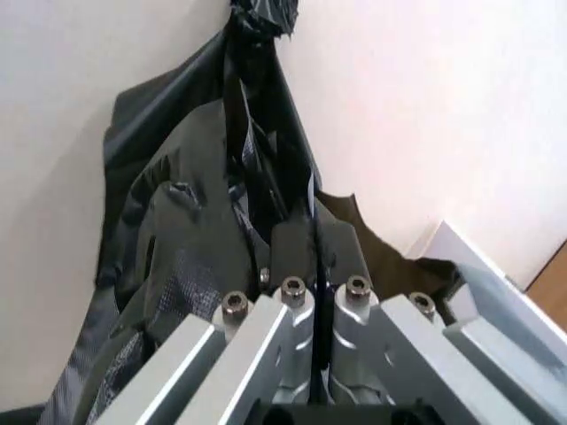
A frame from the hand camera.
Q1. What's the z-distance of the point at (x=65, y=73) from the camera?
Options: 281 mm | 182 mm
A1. 281 mm

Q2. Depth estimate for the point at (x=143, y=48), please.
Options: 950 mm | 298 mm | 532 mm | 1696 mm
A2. 298 mm

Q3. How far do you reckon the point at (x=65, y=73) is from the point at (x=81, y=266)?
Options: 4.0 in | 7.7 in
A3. 7.7 in

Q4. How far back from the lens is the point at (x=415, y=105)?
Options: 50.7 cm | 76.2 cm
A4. 50.7 cm

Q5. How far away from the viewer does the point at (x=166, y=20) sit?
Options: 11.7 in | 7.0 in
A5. 11.7 in

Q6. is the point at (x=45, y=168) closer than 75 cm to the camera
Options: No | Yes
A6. Yes

